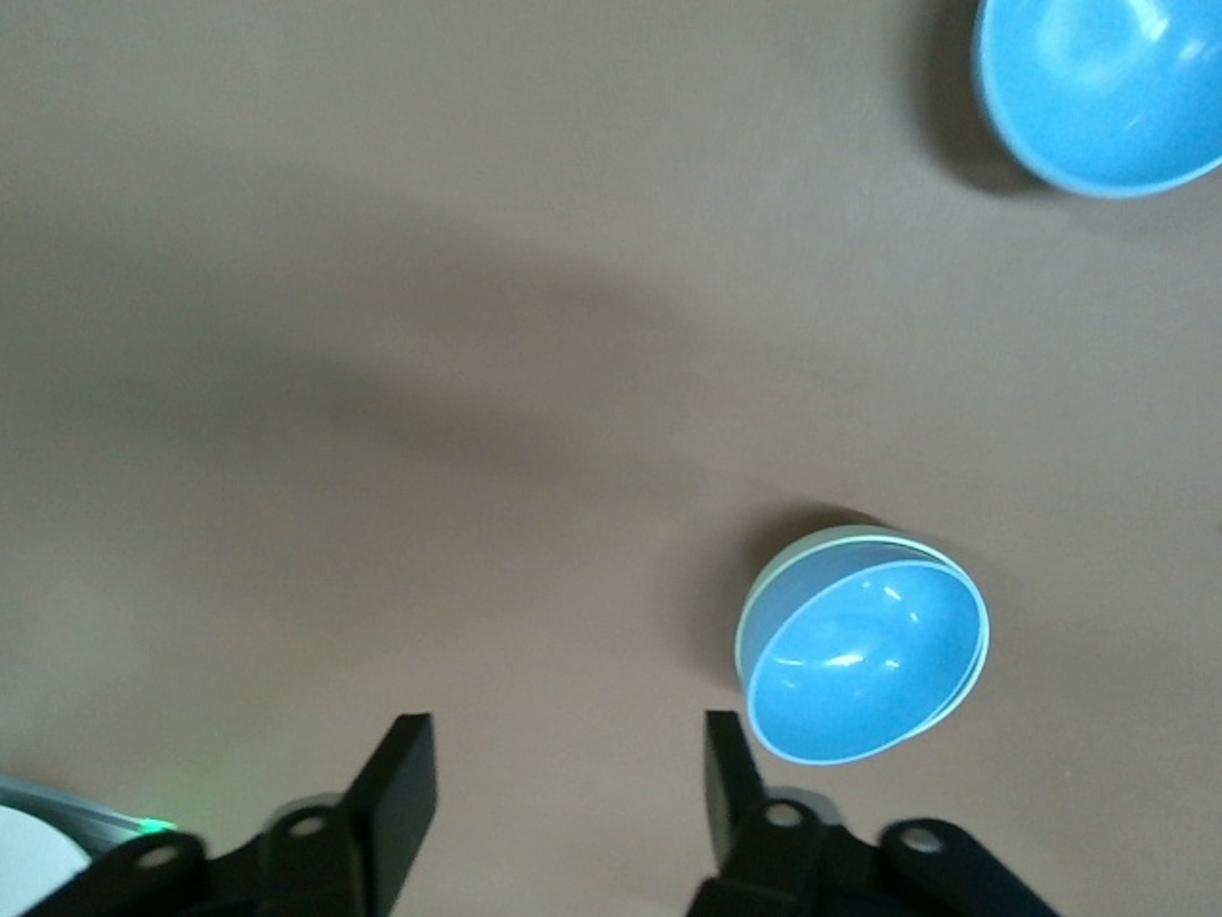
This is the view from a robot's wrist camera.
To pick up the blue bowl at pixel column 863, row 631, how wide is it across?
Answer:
5.0 in
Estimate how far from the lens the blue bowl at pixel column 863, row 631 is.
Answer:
16.6 in
